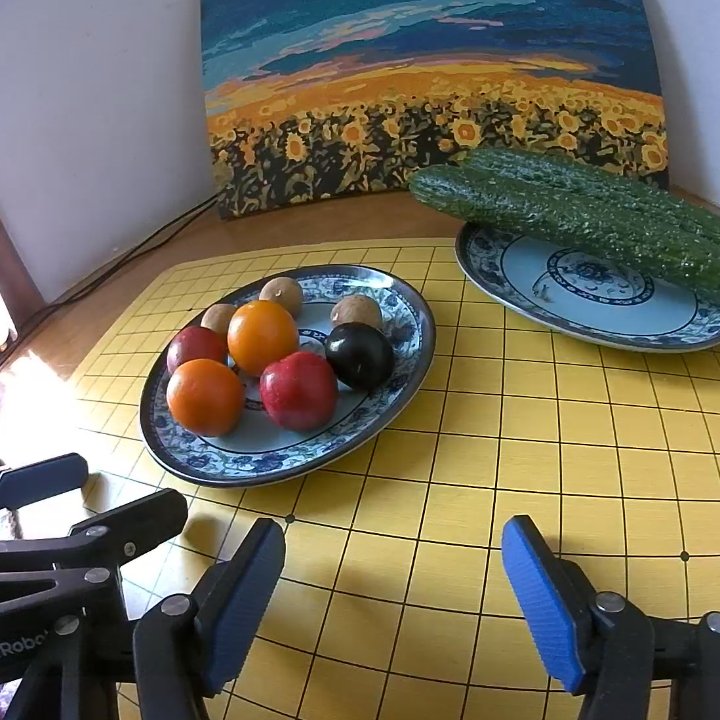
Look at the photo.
how wide the red fruit located at [297, 385] is? -> Roughly 29mm.
Give the depth of the yellow Go board located at [392, 690] relative to the camera. -> Roughly 98mm.
So how far away from us is the tan fruit located at [355, 308] in this picture? -> Roughly 176mm.
From the camera's point of view, which is nearer: the red fruit located at [297, 385] or the sunflower painting located at [337, 86]? -> The red fruit.
